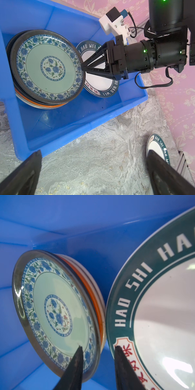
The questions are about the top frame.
Does the orange plate at (x=52, y=105) appear on the right-hand side relative to the gripper? (yes/no) Answer: No
Does the teal flower plate at (x=47, y=68) appear on the right-hand side relative to the gripper? (yes/no) Answer: No
What advance is still needed to bring the fingertips level with the orange plate at (x=52, y=105), in meters? Answer: ~0.131 meters
How far does the hand need to go straight ahead to be even with the teal flower plate at (x=47, y=68), in meters? Answer: ~0.180 meters
